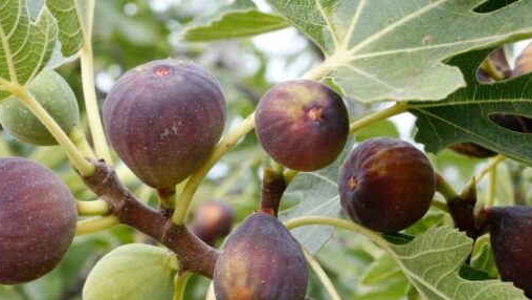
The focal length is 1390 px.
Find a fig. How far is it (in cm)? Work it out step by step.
Pixel: (164, 120)
Edge pixels: (139, 177), (190, 63)
Span in the image = sqrt((190 - 139)^2 + (177 - 63)^2) = 125 px
Physical span: about 4.7 cm
Distance from the camera = focal length * physical span / span in the image = 1390 * 4.7 / 125 = 52.3 cm
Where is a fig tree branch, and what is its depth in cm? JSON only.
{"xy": [198, 250], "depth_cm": 56.5}
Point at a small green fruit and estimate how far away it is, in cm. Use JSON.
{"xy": [130, 291], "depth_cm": 56.0}
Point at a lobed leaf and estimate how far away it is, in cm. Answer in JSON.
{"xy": [480, 297], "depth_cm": 53.1}
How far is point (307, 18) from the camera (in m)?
0.56
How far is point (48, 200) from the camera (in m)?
0.52
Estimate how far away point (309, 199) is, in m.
0.66
